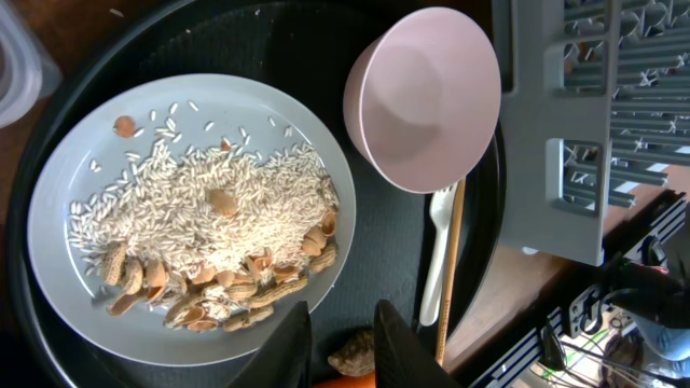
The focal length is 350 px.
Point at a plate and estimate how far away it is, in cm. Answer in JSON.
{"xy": [235, 101], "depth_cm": 21.3}
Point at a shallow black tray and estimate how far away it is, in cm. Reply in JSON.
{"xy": [288, 44], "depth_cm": 22.7}
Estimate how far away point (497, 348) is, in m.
0.42
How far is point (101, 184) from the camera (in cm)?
19.2
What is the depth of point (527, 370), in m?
0.45
